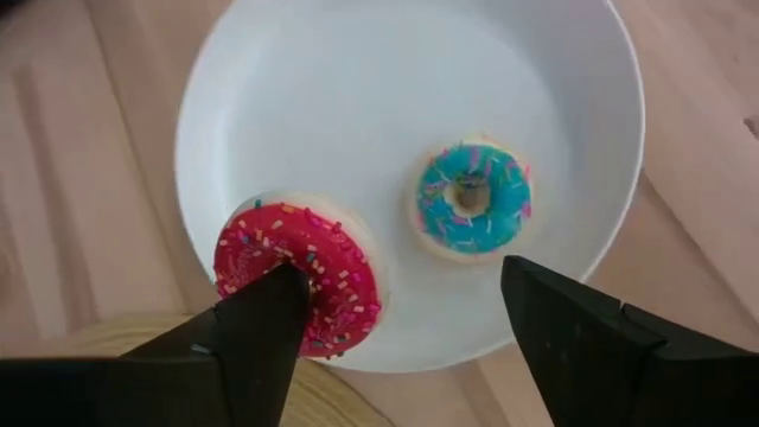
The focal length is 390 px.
If the camera image were flipped horizontally, on which side of the small blue donut at 474,198 would the small red sprinkled donut at 340,271 appear, left or right? right
Scanning the photo from top to bottom, do you reach the small blue donut at 474,198 after the small red sprinkled donut at 340,271? no
To make space for a caption beside the small blue donut at 474,198, away from the small red sprinkled donut at 340,271, should the image be padded on the right or left edge? right
Moving the small blue donut at 474,198 and the small red sprinkled donut at 340,271 only sideways so that one eclipses the other as seen from the camera, which gets eclipsed, the small red sprinkled donut at 340,271 or the small blue donut at 474,198? the small blue donut
